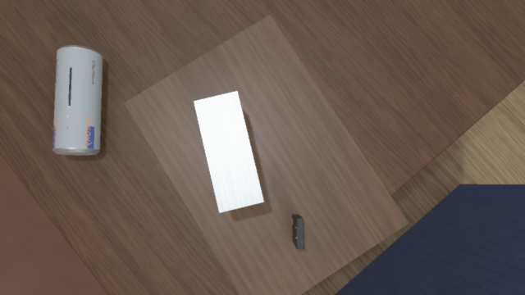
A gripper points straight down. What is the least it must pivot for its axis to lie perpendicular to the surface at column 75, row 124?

21 degrees

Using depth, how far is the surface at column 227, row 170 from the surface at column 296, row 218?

4in

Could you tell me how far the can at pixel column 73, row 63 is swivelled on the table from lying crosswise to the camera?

89 degrees

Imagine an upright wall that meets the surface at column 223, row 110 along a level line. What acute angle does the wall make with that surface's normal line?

0 degrees

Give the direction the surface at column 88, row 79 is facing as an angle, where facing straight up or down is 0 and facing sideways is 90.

49 degrees

